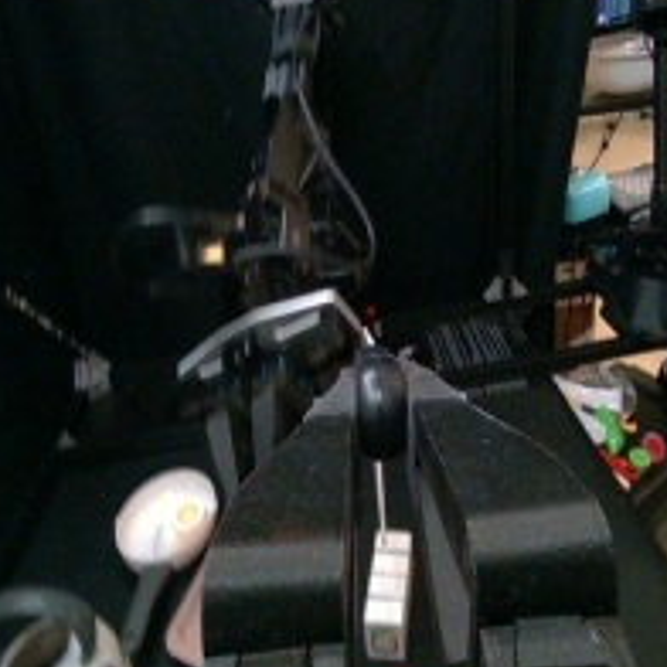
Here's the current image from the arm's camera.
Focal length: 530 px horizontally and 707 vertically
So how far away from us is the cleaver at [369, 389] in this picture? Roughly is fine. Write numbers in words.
thirteen centimetres

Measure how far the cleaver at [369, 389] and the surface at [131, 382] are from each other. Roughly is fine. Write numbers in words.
ninety centimetres

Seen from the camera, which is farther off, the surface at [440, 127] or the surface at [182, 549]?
the surface at [440, 127]

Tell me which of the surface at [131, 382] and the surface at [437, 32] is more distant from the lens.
the surface at [131, 382]

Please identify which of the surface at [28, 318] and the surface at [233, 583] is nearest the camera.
the surface at [233, 583]

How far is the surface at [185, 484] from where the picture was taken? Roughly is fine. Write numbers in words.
sixty-nine centimetres

